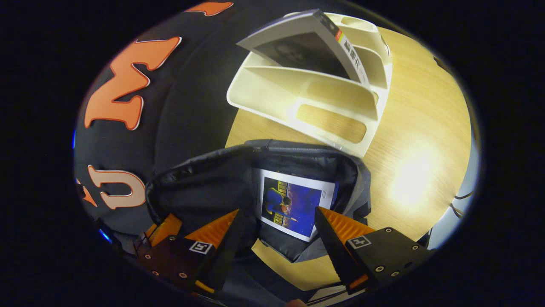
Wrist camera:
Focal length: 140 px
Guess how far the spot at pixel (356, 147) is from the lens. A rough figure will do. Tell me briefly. I'd say 247 millimeters.
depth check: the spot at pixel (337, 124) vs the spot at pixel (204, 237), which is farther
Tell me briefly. The spot at pixel (337, 124) is further away.
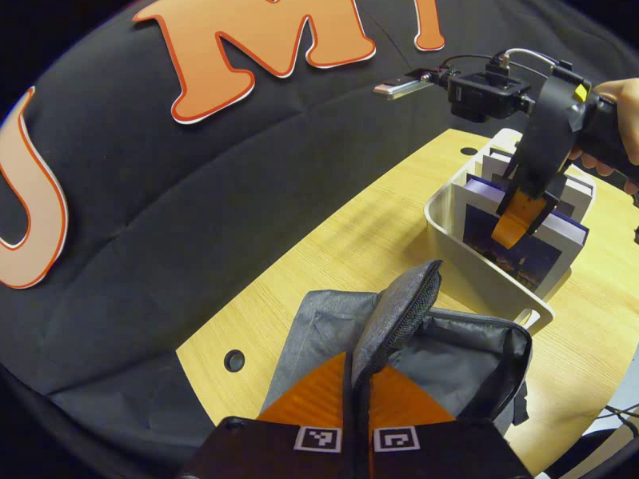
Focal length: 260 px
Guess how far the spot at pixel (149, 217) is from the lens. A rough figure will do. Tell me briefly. I'd say 328 millimeters.
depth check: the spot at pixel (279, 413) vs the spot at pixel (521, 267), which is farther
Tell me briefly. The spot at pixel (521, 267) is further away.
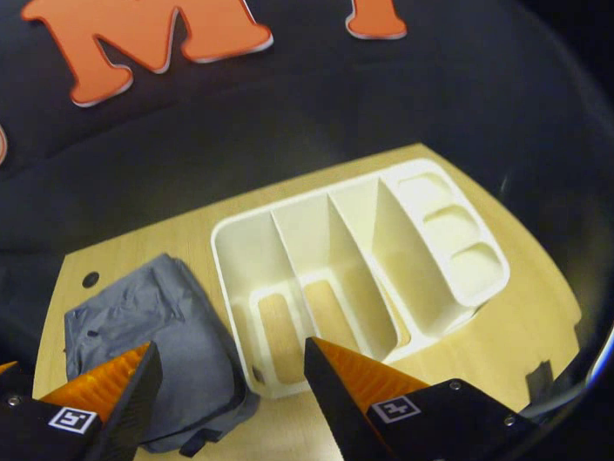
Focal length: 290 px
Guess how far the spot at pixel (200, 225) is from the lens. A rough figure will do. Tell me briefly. I'd say 596 millimeters.
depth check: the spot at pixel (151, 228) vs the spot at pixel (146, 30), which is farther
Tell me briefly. The spot at pixel (151, 228) is further away.
